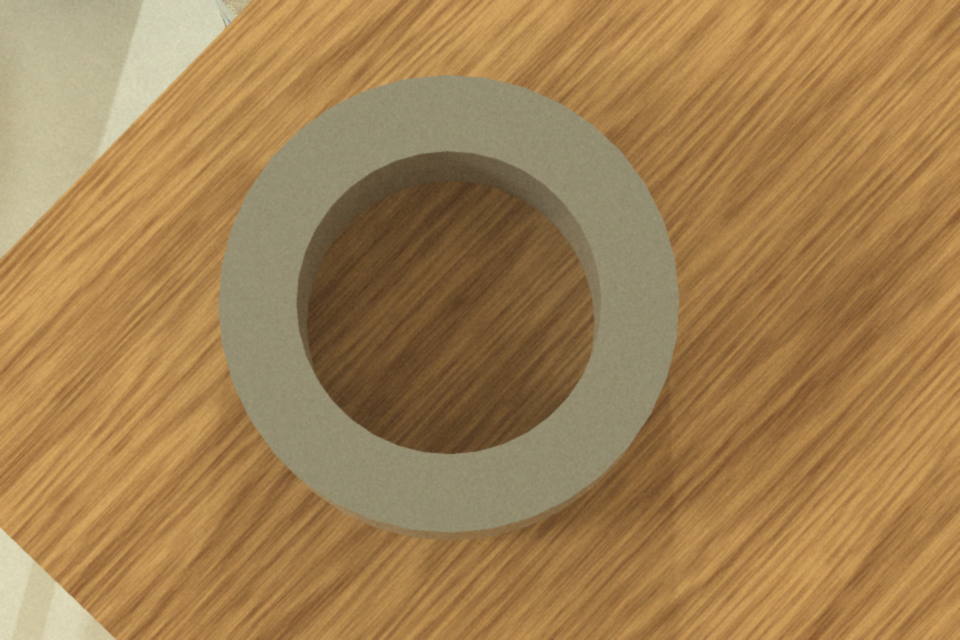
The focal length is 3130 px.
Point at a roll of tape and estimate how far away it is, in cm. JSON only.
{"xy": [391, 160], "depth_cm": 78.4}
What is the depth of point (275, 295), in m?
0.780
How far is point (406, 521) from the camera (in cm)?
77.4
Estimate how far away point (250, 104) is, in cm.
83.5
